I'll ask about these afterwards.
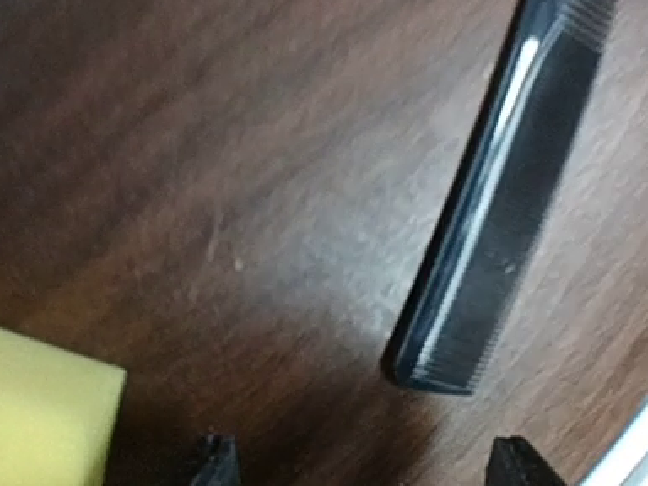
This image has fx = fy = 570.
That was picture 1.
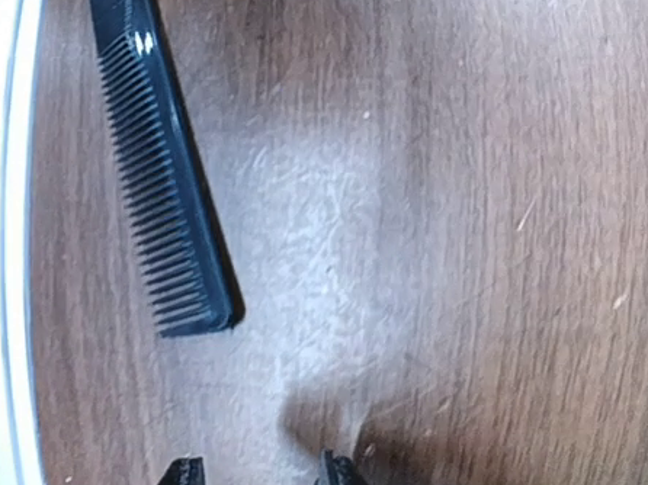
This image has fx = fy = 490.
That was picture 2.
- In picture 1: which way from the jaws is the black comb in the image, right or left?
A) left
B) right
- B
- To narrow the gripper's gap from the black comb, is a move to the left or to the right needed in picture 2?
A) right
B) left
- B
